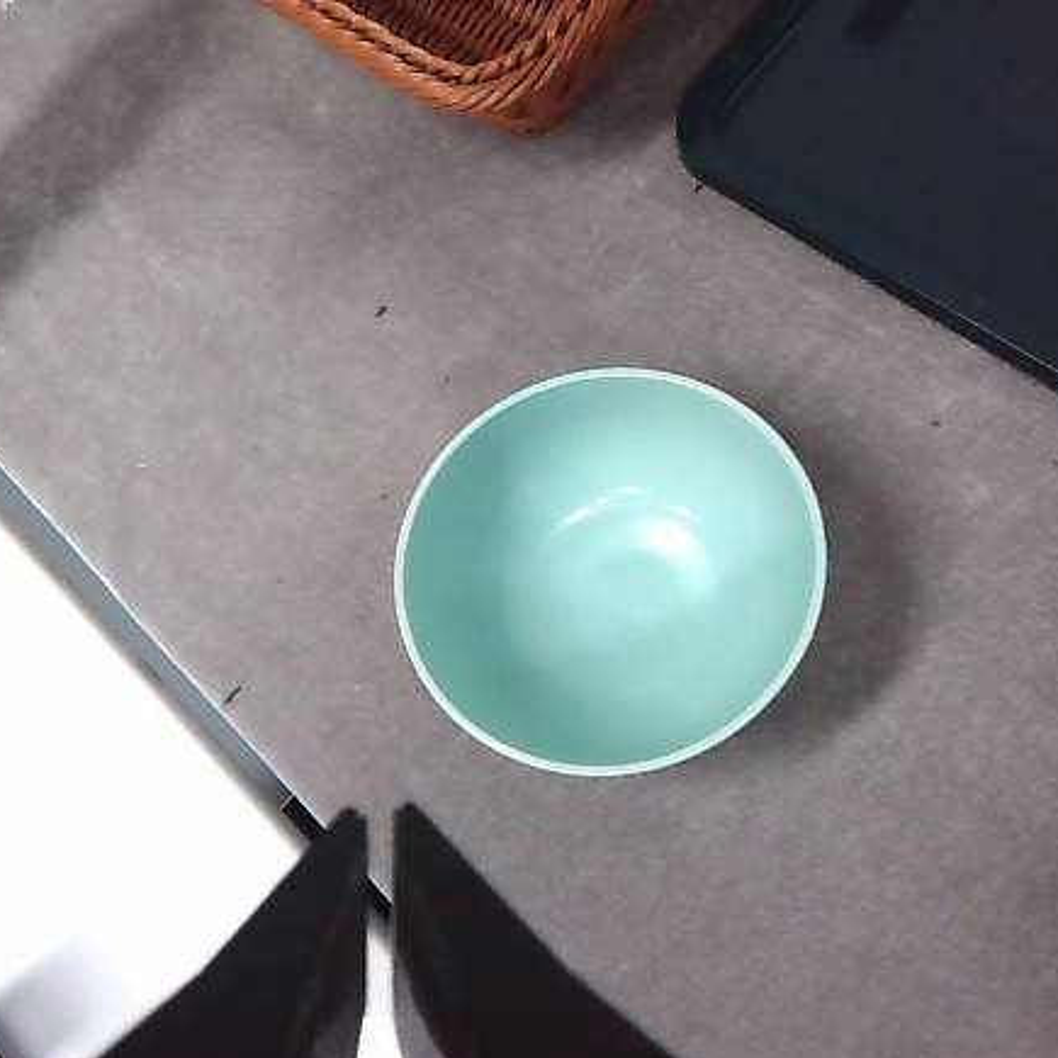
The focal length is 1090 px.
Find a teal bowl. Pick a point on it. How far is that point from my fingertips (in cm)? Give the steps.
Where the fingertips would meet: at (383, 843), depth ≈ 12.3 cm
Teal bowl: at (614, 570), depth ≈ 36.1 cm
Ahead = object depth − fingertip depth = 36.1 − 12.3 = 23.8 cm
Right of the fingertips ≈ 7.8 cm
Down from the fingertips ≈ -3.3 cm
Distance = √(ahead² + right² + down²) = √(23.8² + 7.8² + (-3.3)²) = 25.3 cm
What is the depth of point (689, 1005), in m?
0.32
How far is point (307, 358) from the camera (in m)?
0.43
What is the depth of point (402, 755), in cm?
37.1
